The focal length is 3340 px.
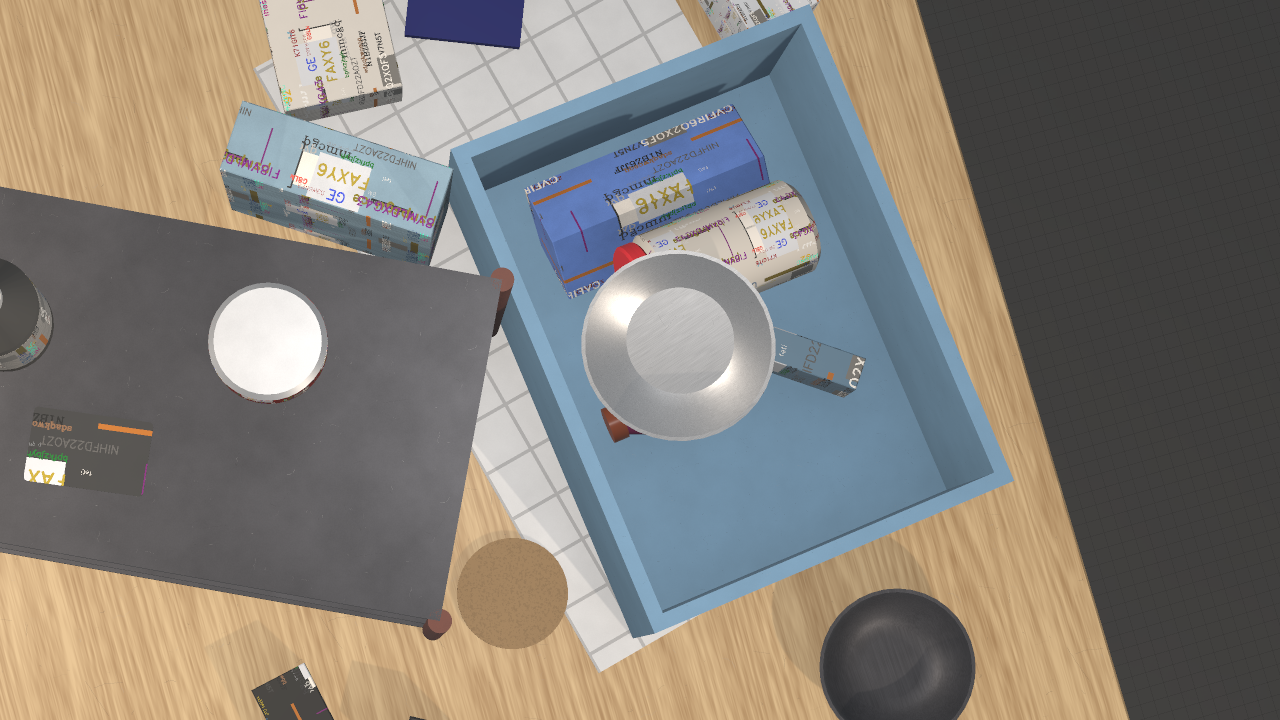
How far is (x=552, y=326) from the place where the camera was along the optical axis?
2762 millimetres

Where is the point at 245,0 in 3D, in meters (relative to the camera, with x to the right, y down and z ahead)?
(-0.327, -0.298, 2.774)

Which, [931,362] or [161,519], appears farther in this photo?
[931,362]

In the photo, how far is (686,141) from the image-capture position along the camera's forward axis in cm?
271.8

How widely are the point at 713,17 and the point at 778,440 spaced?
0.36m

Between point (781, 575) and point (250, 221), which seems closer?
point (781, 575)

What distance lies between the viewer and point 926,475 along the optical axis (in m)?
2.77

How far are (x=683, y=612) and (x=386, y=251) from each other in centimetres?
40.9

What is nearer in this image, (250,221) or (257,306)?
(257,306)

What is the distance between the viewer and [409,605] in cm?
241.3

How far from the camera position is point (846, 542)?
2545mm

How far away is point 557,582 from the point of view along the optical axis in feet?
8.99

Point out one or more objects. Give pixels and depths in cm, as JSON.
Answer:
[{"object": "can", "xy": [268, 343], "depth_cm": 238.9}]

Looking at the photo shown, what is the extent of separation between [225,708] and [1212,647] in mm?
1251

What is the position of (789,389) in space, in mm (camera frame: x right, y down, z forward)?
(124, 24, 2772)

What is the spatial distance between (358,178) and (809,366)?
16.10 inches

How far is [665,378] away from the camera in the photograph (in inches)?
103.87

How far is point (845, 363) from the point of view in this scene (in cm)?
270.3
